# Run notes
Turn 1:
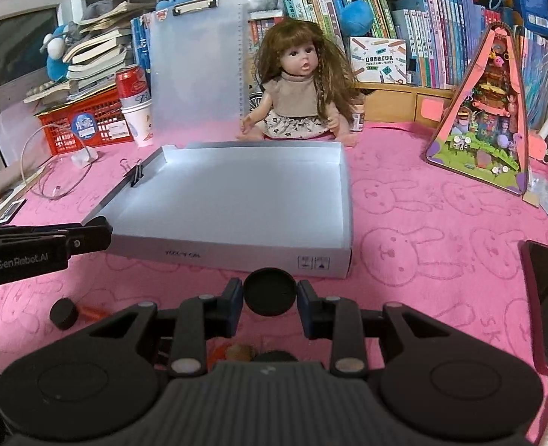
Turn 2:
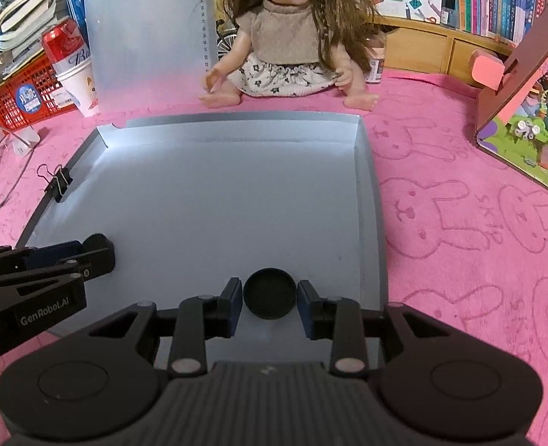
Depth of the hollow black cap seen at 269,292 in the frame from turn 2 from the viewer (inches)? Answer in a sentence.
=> In camera coordinates, the hollow black cap seen at 269,292 in the frame from turn 2 has a depth of 6.8 inches.
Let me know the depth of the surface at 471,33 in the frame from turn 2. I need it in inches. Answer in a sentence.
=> From where the picture was taken, the surface at 471,33 in the frame from turn 2 is about 11.0 inches away.
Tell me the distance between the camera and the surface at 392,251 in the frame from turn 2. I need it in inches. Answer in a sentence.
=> The depth of the surface at 392,251 in the frame from turn 2 is 7.5 inches.
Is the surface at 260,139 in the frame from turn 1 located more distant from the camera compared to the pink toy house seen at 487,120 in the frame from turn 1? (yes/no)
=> yes
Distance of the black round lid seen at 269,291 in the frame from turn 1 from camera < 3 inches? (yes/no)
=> no
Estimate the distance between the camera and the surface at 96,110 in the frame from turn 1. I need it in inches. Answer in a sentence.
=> The image puts the surface at 96,110 in the frame from turn 1 at a depth of 22.7 inches.
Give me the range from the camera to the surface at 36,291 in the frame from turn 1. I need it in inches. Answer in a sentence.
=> From the look of it, the surface at 36,291 in the frame from turn 1 is 9.5 inches from the camera.
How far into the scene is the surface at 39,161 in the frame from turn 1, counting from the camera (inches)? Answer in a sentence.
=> Relative to the camera, the surface at 39,161 in the frame from turn 1 sits at a depth of 23.7 inches.
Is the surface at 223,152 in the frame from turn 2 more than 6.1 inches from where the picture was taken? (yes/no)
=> yes
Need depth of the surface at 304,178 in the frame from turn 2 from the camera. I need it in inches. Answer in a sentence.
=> In camera coordinates, the surface at 304,178 in the frame from turn 2 has a depth of 9.2 inches.
